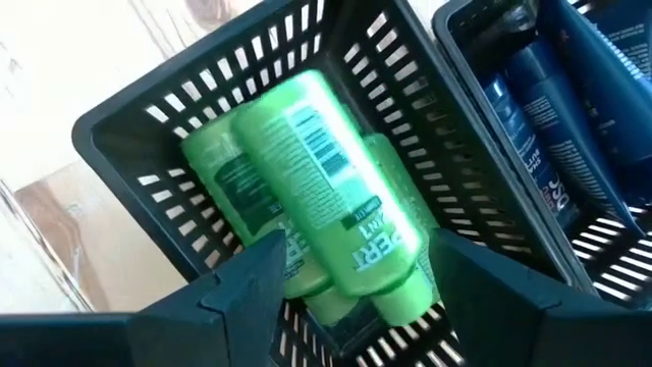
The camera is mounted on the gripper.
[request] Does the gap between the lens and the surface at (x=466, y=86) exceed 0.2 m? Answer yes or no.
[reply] No.
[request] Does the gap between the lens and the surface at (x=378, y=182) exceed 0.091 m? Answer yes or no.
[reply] Yes.
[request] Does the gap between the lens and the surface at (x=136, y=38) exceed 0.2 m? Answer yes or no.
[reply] No.
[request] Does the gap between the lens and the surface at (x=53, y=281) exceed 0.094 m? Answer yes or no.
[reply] Yes.
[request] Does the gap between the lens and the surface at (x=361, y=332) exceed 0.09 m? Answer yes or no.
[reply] Yes.
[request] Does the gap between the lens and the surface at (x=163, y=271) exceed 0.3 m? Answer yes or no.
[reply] No.
